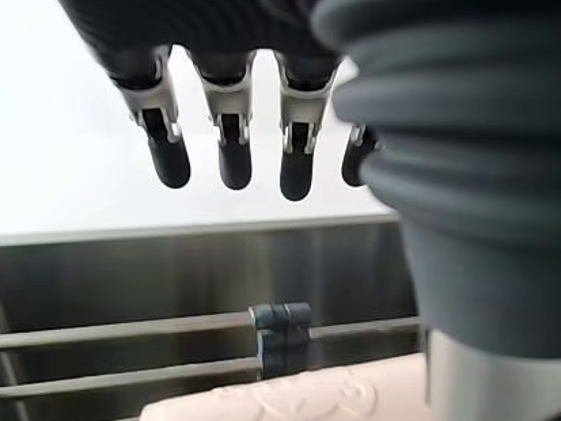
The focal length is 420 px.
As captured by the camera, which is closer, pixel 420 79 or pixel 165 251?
pixel 420 79

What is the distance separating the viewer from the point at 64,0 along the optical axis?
0.084 m

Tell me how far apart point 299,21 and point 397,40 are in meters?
0.019

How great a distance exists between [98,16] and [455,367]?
0.089 metres

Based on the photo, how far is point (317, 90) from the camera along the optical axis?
143 mm

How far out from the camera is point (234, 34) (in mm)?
83

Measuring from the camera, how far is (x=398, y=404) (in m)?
0.133

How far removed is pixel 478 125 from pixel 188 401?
12.7 cm

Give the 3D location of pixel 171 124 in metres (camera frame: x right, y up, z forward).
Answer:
(-0.038, 0.029, 0.155)

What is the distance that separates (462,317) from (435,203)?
0.020 meters

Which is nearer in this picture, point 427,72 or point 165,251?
point 427,72

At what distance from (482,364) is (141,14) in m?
0.083

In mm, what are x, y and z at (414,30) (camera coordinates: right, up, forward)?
(16, 22, 55)

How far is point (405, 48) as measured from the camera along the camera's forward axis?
5.6cm

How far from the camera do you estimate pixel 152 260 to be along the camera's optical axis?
337mm

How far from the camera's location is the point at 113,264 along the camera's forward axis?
1.085 ft

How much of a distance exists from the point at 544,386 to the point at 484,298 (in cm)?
1.8

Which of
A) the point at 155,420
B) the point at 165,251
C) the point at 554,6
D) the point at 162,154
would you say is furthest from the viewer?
the point at 165,251

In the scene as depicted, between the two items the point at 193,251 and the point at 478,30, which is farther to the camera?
the point at 193,251

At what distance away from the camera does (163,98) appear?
0.142 m

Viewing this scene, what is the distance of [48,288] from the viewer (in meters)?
0.320

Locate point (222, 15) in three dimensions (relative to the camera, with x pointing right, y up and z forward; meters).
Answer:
(-0.010, 0.033, 0.080)

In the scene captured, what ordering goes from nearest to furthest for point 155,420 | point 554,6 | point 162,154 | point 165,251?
point 554,6 → point 155,420 → point 162,154 → point 165,251
